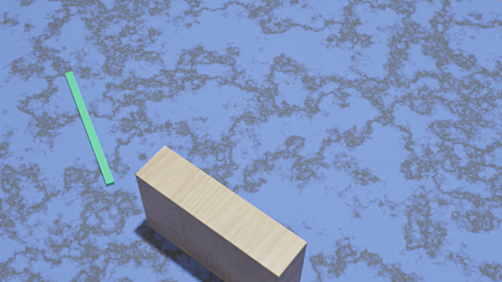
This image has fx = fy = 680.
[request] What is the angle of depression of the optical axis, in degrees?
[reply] 55
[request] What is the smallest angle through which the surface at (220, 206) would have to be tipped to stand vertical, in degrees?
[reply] 90
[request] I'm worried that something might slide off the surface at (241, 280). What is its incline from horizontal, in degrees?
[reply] 90
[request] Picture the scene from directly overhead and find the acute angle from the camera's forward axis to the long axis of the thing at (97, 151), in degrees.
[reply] 24
